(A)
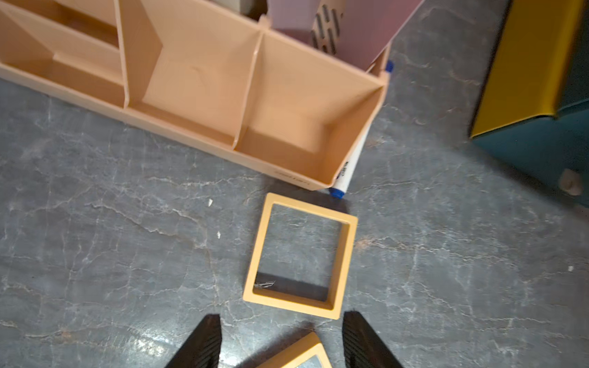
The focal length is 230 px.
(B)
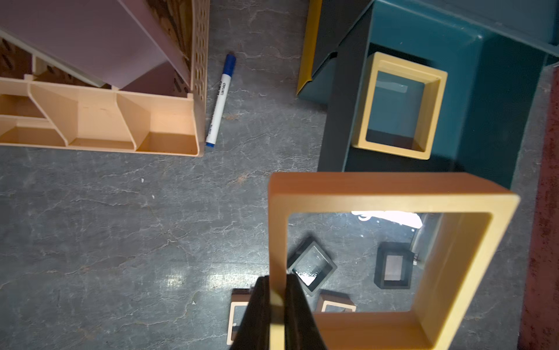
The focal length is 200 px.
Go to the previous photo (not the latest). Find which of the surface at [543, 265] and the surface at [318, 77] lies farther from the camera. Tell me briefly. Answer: The farther one is the surface at [543, 265].
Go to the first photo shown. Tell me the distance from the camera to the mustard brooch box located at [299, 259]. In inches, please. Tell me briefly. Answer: About 8.9 in from the camera.
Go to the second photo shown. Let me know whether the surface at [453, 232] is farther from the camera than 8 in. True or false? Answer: false
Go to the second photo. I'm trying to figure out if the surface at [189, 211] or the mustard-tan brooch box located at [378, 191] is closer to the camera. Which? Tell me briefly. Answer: The mustard-tan brooch box located at [378, 191] is closer.
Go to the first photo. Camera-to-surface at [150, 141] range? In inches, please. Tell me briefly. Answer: I'd estimate 8.1 in.
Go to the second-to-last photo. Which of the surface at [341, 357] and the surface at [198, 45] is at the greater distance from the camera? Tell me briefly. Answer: The farther one is the surface at [341, 357].
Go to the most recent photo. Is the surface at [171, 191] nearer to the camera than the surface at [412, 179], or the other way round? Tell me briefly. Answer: The surface at [412, 179] is closest.
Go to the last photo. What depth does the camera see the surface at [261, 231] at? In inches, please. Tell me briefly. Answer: It's roughly 14.0 in from the lens.
